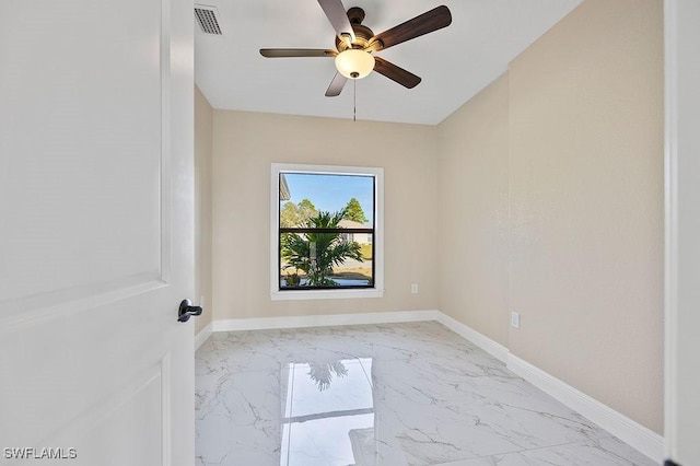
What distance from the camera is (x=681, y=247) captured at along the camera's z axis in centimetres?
122

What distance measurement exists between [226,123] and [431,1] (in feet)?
8.33

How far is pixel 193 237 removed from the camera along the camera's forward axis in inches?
42.3

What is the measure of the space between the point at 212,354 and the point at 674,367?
3089 mm

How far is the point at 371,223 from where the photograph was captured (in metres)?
4.06

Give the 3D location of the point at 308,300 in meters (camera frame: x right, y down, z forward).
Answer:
(-0.49, 0.81, 3.80)

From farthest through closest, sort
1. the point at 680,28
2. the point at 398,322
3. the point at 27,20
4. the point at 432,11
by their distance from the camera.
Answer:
the point at 398,322, the point at 432,11, the point at 680,28, the point at 27,20

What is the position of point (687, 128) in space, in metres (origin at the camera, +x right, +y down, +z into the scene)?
(1.28, -0.40, 1.20)

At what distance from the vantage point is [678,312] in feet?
3.99

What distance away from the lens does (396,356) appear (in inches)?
114

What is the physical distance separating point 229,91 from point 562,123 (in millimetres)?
2904

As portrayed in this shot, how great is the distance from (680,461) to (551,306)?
107 centimetres

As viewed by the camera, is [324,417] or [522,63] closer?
[324,417]

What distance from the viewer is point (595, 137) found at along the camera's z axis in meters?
1.89

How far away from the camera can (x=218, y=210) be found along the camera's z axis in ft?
11.8

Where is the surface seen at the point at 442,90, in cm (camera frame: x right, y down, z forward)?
(92, -142, 313)

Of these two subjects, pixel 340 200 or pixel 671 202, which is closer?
pixel 671 202

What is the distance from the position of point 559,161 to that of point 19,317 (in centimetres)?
260

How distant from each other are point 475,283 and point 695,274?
6.96ft

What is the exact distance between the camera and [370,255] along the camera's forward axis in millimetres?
4062

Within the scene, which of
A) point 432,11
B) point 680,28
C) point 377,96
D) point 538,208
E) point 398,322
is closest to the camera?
point 680,28

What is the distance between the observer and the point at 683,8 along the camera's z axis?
1188 millimetres

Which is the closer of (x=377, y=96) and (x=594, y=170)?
(x=594, y=170)
